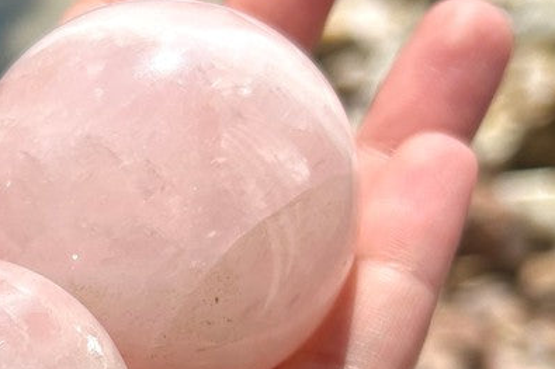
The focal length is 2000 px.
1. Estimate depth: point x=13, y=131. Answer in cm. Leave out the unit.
29.3
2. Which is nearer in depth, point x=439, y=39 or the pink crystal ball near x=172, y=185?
pink crystal ball near x=172, y=185
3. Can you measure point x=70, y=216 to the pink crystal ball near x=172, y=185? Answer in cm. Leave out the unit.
1.5
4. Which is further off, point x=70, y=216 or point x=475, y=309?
point x=475, y=309
